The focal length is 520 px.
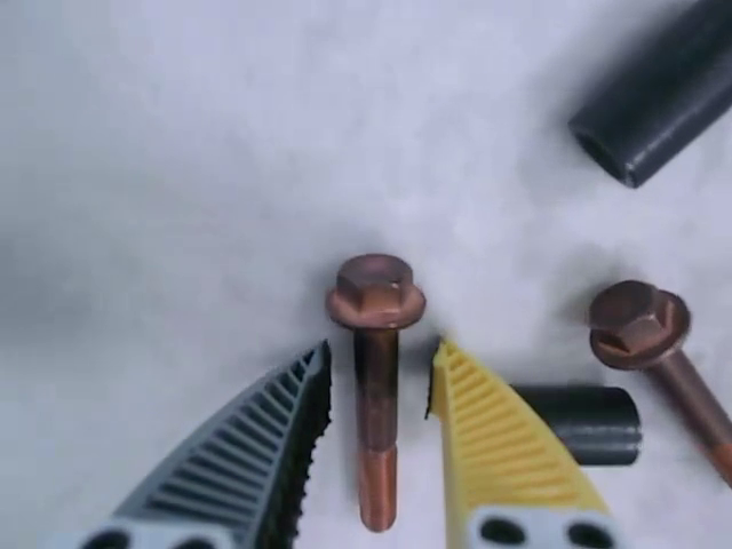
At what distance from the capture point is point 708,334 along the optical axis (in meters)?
0.129

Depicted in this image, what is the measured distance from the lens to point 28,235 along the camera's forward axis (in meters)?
0.118

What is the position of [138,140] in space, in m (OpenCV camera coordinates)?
(-0.049, -0.029, 0.110)

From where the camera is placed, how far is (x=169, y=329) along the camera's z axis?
0.127 m

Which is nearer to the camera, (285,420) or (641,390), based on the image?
(285,420)

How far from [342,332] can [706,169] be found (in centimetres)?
9.1

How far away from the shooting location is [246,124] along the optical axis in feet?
0.359

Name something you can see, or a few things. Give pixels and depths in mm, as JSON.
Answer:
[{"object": "copper bolt", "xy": [374, 291], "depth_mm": 111}, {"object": "table", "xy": [170, 172], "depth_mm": 112}]

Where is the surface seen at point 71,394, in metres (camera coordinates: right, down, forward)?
(-0.078, 0.030, 0.136)

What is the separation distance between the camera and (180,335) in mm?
128

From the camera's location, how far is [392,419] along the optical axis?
13.1cm

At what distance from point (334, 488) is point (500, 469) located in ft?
0.251

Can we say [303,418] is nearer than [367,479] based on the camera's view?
Yes

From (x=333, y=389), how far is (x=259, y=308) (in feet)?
0.104

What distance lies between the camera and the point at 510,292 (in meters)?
0.123

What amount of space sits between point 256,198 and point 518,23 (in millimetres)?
66

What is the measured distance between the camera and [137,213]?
116 millimetres

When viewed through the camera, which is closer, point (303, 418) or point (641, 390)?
point (303, 418)
